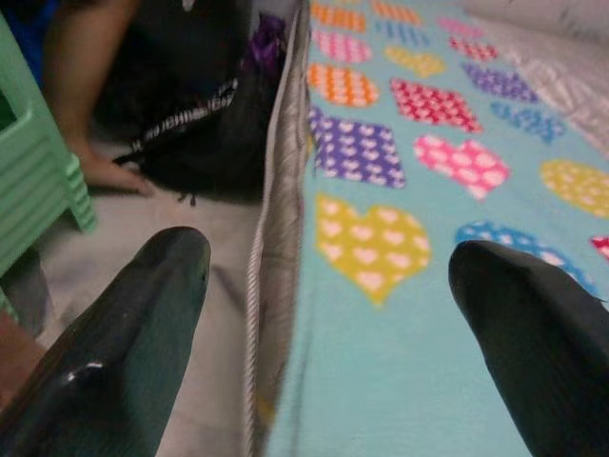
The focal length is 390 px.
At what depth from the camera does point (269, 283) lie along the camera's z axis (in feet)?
1.11

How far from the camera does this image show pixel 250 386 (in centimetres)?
28.9

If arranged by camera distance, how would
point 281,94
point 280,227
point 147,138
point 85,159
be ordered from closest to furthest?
point 280,227, point 281,94, point 85,159, point 147,138

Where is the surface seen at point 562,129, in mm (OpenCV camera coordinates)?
(440, -166, 656)

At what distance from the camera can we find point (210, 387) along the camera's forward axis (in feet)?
2.07

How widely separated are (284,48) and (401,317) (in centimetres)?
95.3

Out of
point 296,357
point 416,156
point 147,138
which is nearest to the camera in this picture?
point 296,357

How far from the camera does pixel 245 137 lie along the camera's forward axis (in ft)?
2.65

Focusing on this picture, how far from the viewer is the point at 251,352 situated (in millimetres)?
311

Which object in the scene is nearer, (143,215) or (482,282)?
(482,282)

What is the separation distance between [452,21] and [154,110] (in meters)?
0.83

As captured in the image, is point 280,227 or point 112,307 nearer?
point 112,307

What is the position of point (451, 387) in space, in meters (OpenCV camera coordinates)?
(0.098, 0.109, 0.259)

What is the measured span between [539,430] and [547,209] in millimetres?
462

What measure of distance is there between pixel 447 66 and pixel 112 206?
783 mm

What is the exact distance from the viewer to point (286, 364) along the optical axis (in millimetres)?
250

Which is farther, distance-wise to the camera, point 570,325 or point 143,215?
point 143,215

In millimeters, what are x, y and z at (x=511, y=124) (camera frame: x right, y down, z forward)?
(337, -169, 629)

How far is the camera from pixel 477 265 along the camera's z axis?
3.53 inches

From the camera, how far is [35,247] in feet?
2.52

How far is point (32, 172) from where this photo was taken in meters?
0.64

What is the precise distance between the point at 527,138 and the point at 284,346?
1.769 ft

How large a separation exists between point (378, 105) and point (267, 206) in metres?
0.26
